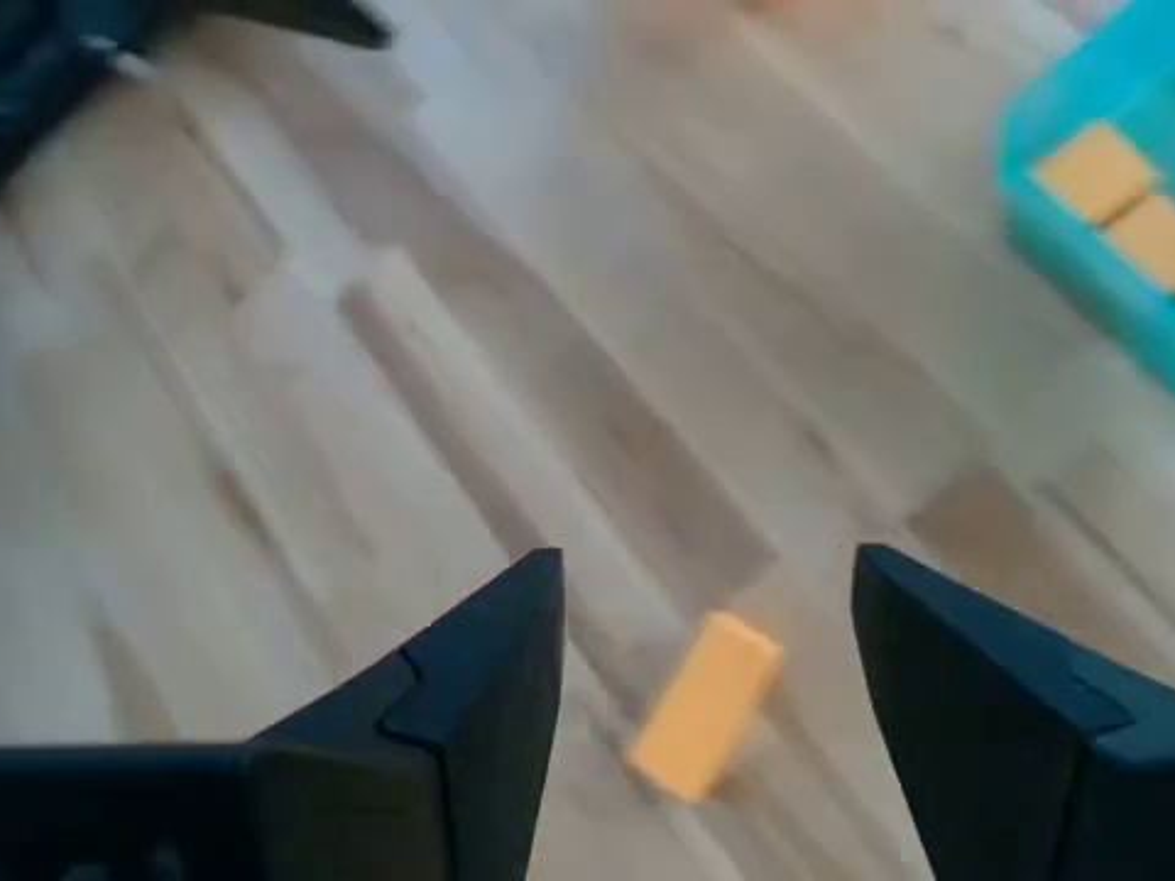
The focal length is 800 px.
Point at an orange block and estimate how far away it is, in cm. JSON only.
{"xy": [701, 720], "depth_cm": 28.0}
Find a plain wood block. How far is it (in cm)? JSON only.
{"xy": [1097, 174], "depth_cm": 27.2}
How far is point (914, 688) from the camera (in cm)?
8.6
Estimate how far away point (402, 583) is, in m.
0.35
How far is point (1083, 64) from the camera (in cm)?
25.9
